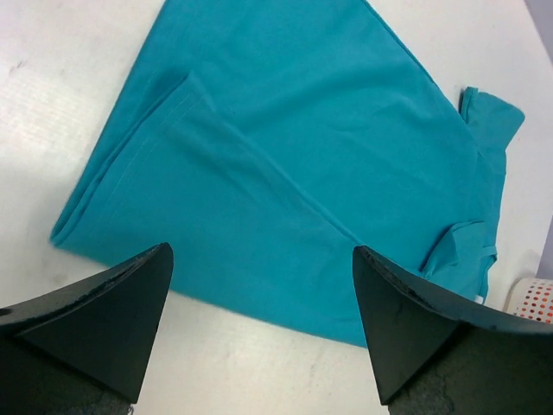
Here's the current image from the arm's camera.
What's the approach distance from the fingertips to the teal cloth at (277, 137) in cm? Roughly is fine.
14 cm.
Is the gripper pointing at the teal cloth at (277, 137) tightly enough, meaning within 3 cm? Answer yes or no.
No.
